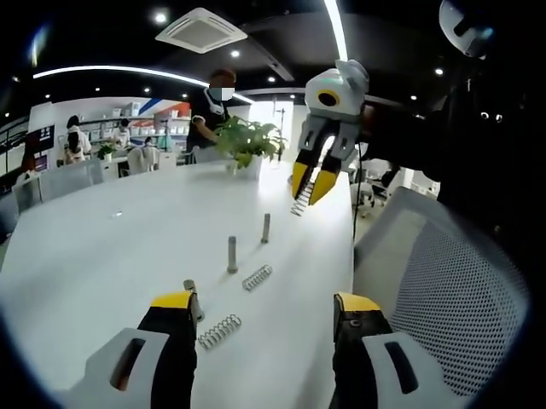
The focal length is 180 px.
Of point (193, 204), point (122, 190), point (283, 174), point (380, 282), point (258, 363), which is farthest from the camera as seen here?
point (283, 174)

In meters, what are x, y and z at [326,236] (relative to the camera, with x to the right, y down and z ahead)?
(0.128, 0.059, 0.404)

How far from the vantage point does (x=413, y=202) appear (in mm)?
249

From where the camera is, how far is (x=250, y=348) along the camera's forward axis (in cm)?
14.6

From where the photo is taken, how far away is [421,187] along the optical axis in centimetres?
287.0

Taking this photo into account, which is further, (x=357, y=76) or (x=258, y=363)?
(x=357, y=76)

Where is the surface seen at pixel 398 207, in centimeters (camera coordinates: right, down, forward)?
(24.5, -0.7, 28.4)

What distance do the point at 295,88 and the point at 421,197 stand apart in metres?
5.051

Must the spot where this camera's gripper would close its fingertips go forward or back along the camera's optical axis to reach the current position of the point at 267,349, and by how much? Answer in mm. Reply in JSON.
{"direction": "forward", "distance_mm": 31}

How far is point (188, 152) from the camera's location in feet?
4.938

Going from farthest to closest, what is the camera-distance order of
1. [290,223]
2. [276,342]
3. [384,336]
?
1. [290,223]
2. [276,342]
3. [384,336]

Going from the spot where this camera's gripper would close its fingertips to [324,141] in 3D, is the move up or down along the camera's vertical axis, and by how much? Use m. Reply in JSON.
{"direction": "up", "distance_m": 0.159}

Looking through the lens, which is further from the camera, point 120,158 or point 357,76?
point 120,158

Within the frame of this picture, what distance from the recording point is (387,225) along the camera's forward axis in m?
0.297

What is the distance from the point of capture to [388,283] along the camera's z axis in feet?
0.686

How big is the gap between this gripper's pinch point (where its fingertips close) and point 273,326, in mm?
96

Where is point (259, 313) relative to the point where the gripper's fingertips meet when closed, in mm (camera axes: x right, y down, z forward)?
(-17, 66, 79)

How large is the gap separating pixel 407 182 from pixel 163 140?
563.0 centimetres

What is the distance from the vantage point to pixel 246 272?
0.870ft

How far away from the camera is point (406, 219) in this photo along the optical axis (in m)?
0.252

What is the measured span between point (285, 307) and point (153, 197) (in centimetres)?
57.9

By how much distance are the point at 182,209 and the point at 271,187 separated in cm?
43.8

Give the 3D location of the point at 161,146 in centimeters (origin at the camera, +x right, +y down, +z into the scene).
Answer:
(-252.8, -150.4, 342.8)

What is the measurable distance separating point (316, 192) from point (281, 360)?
0.197 metres

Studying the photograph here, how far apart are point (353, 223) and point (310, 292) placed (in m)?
0.335

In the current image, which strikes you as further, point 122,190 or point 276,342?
point 122,190
